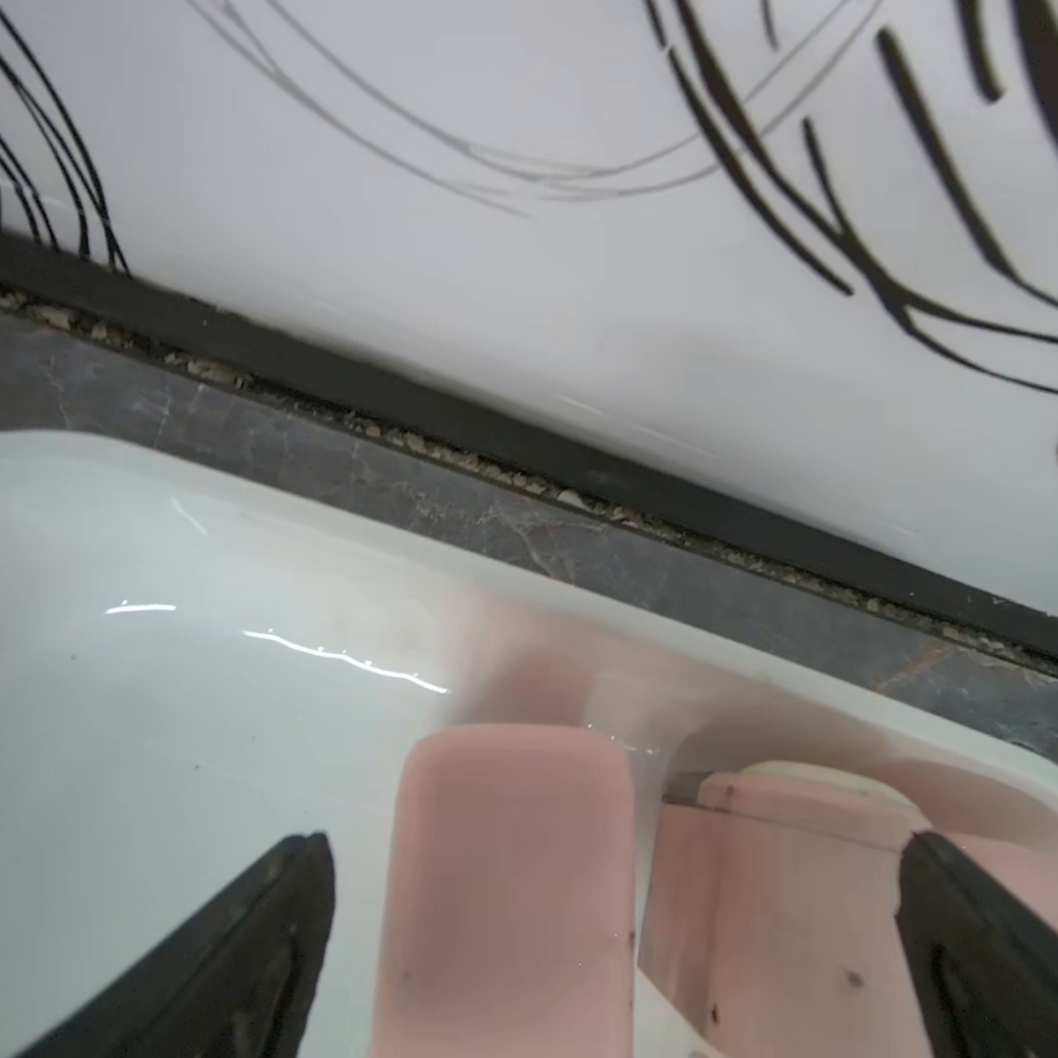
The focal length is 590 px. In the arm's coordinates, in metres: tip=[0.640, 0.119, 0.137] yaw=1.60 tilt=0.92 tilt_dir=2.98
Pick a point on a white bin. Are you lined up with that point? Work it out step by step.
White bin: pixel (13, 659)
Spot straight below the gripper: (575, 852)
Offset right in the image ≈ -0.146 m
Offset up in the image ≈ 0.041 m
Image right, in the arm's axes = (cos(yaw), sin(yaw)) = (cos(1.60), sin(1.60)) = (-0.029, 1.000)
Image up, in the arm's axes = (-sin(yaw), cos(yaw)) = (-1.000, -0.029)
Move = offset right × image right + offset up × image up = -0.146 × (-0.029, 1.000) + 0.041 × (-1.000, -0.029) = (-0.037, -0.147) m
Goal = tip + move = (0.640, 0.119) + (-0.037, -0.147) = (0.603, -0.028) m
Distance to move = √((-0.037)² + (-0.147)²) = 0.152 m
Lined up (within 0.02 m)? 0.152 ≥ 0.02, so no
